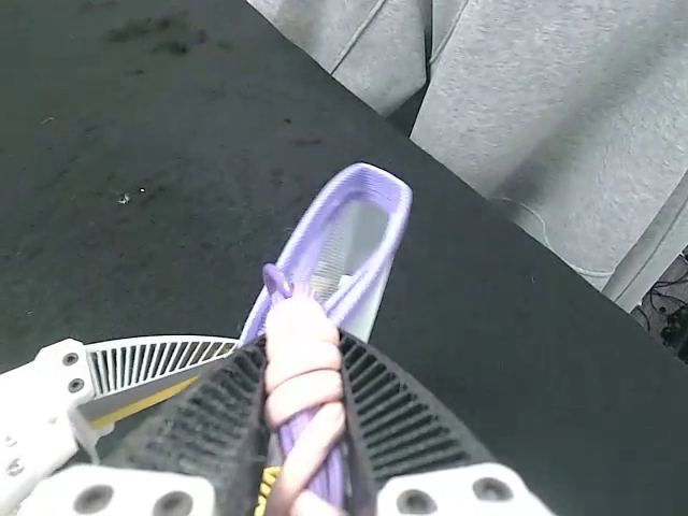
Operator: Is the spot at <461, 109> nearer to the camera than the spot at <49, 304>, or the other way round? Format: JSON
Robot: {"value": "spot at <49, 304>"}
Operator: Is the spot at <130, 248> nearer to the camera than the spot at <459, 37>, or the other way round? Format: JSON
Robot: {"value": "spot at <130, 248>"}
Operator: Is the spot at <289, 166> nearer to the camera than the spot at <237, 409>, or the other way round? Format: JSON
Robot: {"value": "spot at <237, 409>"}
